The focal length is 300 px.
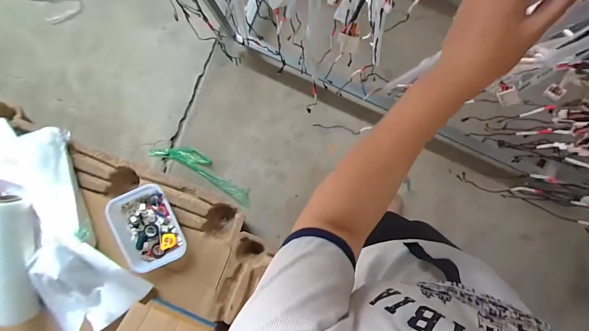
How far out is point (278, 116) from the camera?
1.40m

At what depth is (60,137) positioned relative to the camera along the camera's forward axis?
47.48 inches

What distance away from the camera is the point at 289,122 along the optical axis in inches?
55.77

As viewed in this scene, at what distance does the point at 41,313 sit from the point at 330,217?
4.661ft

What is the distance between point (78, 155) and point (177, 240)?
55.4cm

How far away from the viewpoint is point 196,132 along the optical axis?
1.40 meters

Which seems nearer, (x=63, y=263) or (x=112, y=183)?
(x=63, y=263)

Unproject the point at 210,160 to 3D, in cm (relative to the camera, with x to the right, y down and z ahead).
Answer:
(-39.2, -2.5, 141.8)

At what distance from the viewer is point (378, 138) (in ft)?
1.14

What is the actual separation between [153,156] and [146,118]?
0.19 meters

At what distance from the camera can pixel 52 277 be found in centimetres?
117.8

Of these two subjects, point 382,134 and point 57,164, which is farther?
point 57,164

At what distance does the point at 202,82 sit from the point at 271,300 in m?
1.27

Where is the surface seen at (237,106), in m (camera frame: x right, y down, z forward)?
(-0.261, -0.273, 1.402)

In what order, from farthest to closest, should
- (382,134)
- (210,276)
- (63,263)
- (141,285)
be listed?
1. (210,276)
2. (141,285)
3. (63,263)
4. (382,134)

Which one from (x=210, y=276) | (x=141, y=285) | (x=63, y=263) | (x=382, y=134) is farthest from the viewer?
(x=210, y=276)

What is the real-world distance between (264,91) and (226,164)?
14.95 inches

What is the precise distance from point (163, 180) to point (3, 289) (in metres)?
0.77

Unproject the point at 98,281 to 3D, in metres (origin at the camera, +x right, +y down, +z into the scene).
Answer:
(-0.785, 0.463, 1.217)

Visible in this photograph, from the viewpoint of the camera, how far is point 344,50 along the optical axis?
0.90 meters

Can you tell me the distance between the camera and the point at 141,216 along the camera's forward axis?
1.29 metres

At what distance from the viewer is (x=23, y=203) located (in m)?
1.15
